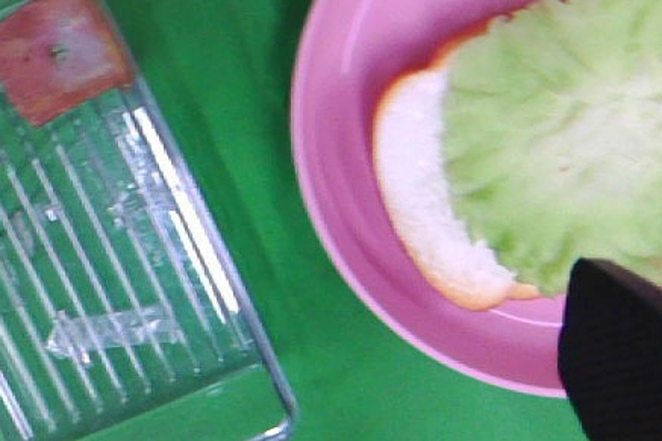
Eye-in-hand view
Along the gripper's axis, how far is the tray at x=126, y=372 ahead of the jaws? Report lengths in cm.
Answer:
15.4 cm forward.
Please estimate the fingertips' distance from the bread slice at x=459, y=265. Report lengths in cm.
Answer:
Looks like 17.8 cm.
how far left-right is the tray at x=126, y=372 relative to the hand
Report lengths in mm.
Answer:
Around 55 mm to the left.
